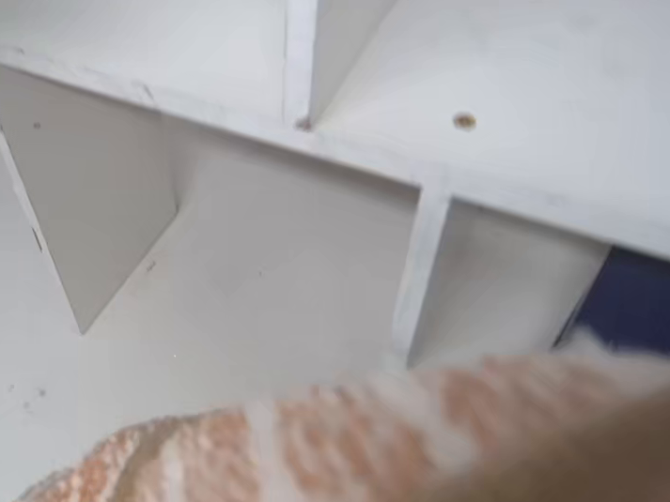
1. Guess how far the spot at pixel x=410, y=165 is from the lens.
about 25.1 centimetres
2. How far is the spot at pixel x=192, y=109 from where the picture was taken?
about 27.3 centimetres
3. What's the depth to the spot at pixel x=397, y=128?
about 26.0 centimetres
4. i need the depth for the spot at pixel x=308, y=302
about 52.3 centimetres
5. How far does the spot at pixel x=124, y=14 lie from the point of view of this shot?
about 31.2 centimetres
